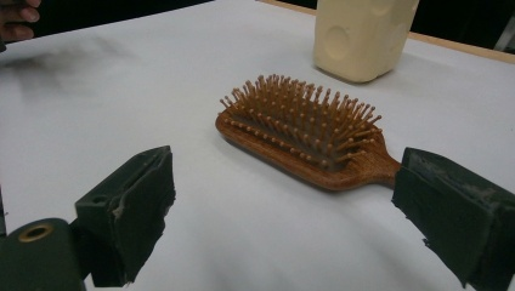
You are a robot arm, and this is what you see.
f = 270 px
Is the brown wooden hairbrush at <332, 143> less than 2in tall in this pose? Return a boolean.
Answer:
True
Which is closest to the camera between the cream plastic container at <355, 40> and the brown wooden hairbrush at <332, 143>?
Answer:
Pretty sure it's the brown wooden hairbrush.
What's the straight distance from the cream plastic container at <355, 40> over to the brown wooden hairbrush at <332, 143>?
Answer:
Close to 5.5in.
